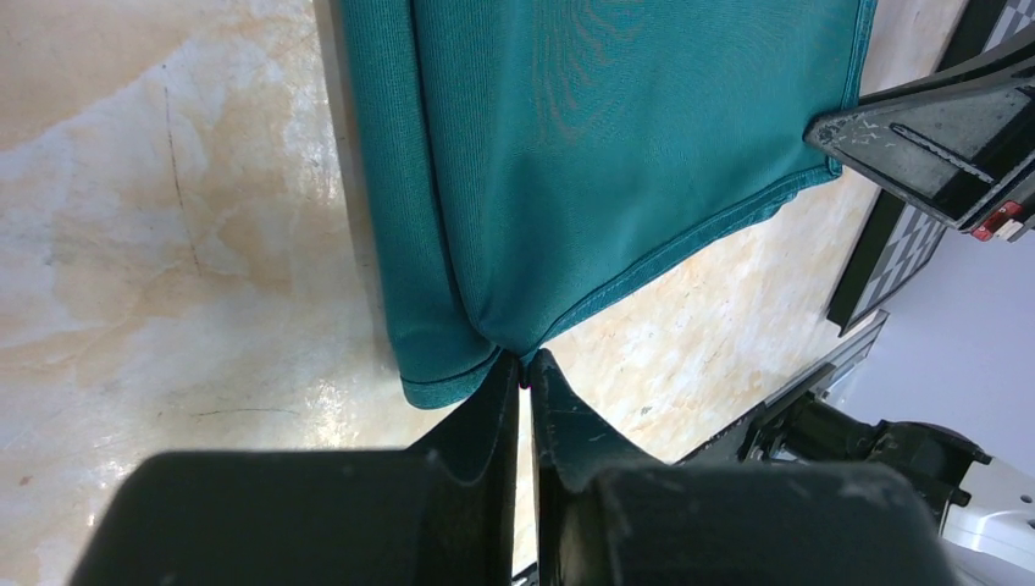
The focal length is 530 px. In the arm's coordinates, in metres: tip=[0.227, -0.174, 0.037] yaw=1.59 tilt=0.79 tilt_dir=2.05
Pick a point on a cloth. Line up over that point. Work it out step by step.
Cloth: at (584, 125)
Where the gripper would land: (470, 322)
Error right in the image ≈ 0.040 m
Error up in the image ≈ 0.055 m
Image right, in the arm's axes = (cos(yaw), sin(yaw)) = (cos(1.59), sin(1.59)) = (-0.019, 1.000)
Image up, in the arm's axes = (-sin(yaw), cos(yaw)) = (-1.000, -0.019)
Move = error right × image right + error up × image up = 0.040 × (-0.019, 1.000) + 0.055 × (-1.000, -0.019) = (-0.056, 0.039) m
Target = tip + move = (0.227, -0.174) + (-0.056, 0.039) = (0.171, -0.135) m
Length of the move = √((-0.056)² + 0.039²) = 0.068 m
Lined up to begin with (within 0.02 m)? 0.068 ≥ 0.02, so no
